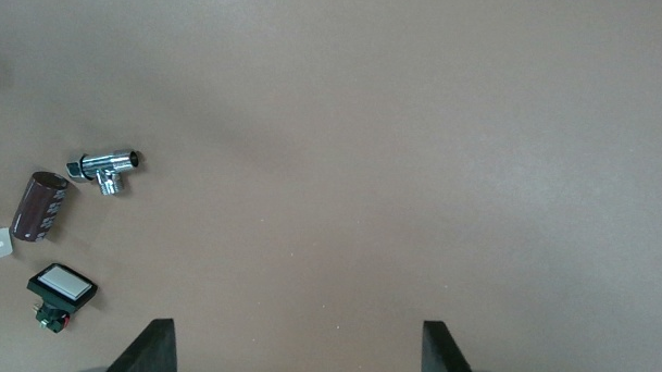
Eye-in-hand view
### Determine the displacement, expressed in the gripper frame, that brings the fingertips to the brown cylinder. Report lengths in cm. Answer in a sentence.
It's 24.1 cm left, 3.8 cm up and 21.3 cm forward.

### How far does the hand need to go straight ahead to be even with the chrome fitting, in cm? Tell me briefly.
The chrome fitting: 21.1 cm.

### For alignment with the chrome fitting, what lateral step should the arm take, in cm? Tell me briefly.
Maybe 20.1 cm left.

